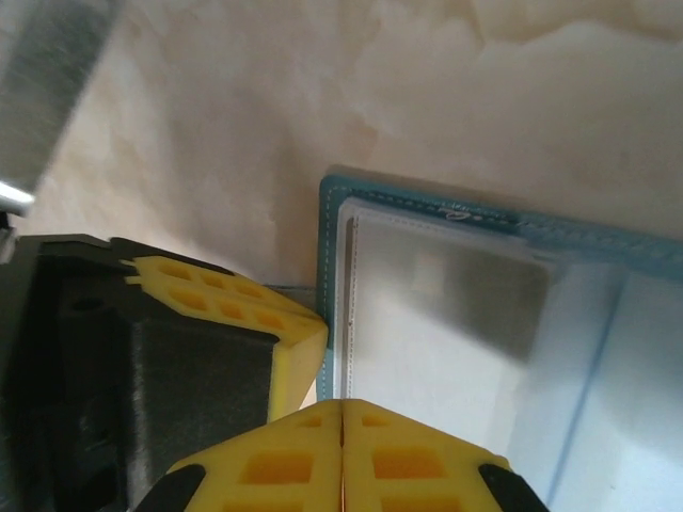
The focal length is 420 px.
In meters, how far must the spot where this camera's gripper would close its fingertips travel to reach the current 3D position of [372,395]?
0.043

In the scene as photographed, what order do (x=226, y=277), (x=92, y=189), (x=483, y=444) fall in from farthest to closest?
(x=92, y=189), (x=226, y=277), (x=483, y=444)

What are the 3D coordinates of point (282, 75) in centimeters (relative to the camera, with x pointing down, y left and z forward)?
(-5.5, 1.8, 12.5)

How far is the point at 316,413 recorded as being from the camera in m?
0.082

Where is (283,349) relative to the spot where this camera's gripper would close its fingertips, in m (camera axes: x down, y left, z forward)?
(-0.013, 0.015, 0.013)

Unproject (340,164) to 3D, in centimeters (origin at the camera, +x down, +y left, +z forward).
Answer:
(-2.8, 0.0, 12.4)

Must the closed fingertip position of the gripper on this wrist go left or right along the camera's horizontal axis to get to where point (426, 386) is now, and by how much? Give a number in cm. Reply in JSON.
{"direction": "right", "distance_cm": 2.3}

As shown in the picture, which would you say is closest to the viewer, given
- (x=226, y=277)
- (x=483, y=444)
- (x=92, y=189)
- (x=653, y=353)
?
(x=653, y=353)

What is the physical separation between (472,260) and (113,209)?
0.615 ft

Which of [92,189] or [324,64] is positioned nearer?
[324,64]

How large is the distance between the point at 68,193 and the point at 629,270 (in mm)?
266

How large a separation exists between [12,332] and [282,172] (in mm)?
86

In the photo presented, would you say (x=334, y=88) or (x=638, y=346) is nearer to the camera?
(x=638, y=346)

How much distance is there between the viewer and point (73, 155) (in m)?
0.219

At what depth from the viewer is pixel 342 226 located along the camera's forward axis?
0.407 feet

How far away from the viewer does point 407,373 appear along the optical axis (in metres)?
0.122

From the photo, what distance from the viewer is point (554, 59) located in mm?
85

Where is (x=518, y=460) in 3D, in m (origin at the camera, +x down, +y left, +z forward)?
(0.052, -0.046, 0.109)

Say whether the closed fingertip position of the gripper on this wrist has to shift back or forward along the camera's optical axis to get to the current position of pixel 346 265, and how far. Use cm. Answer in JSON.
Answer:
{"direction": "forward", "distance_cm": 3.3}

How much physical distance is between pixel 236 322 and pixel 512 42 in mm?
90

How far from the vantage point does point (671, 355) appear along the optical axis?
8.2 centimetres

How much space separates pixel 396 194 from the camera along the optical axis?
0.113m

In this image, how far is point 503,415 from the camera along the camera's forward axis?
0.107m

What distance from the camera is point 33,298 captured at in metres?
0.086

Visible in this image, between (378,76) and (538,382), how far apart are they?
86 millimetres

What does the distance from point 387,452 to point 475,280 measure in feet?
0.159
